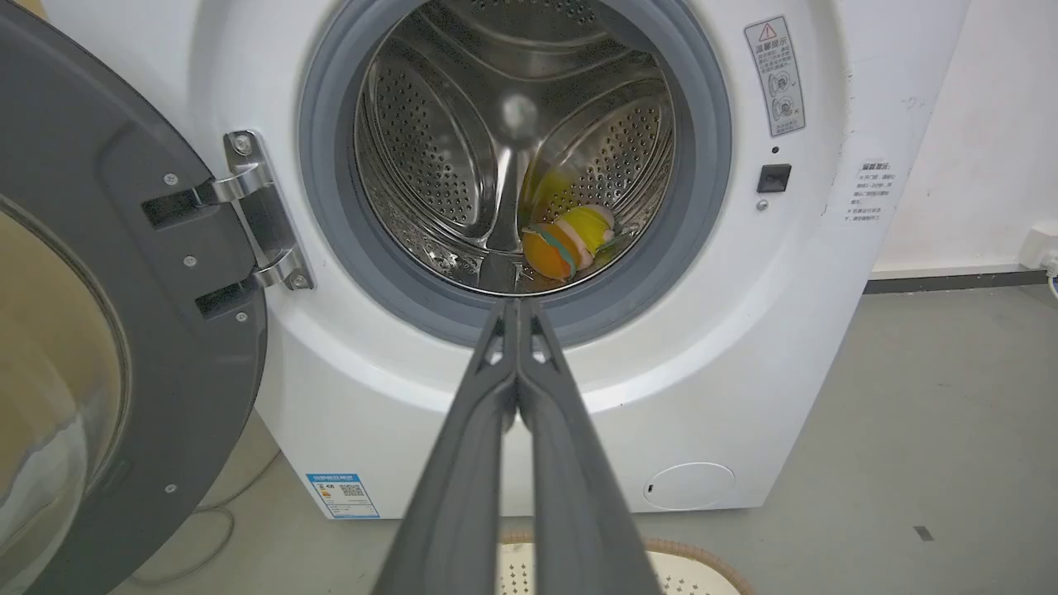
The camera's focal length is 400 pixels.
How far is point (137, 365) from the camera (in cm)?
27.8
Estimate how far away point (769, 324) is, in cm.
36.9
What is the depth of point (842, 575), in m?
0.48
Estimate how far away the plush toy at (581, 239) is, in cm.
68.3
